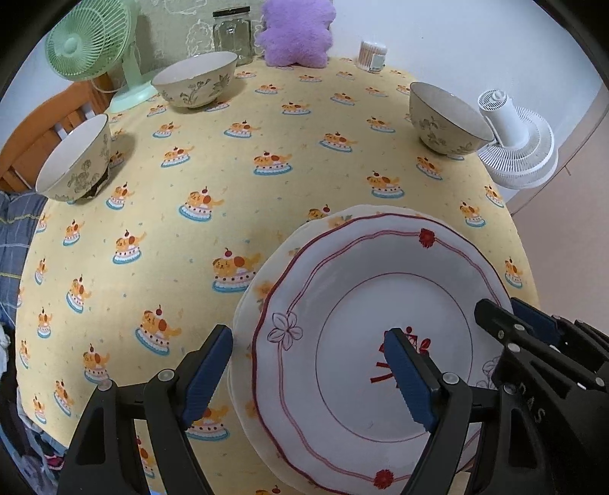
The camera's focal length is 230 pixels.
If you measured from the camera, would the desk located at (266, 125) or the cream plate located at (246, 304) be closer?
Of the desk located at (266, 125) and the cream plate located at (246, 304), the one in front from the camera's view is the cream plate.
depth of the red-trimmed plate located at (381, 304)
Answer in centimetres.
The red-trimmed plate located at (381, 304) lies at roughly 14.3 cm from the camera.
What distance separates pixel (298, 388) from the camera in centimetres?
The camera is separated from pixel (298, 388) by 11.5 cm.
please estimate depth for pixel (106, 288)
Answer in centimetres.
The depth of pixel (106, 288) is 15.7 cm.
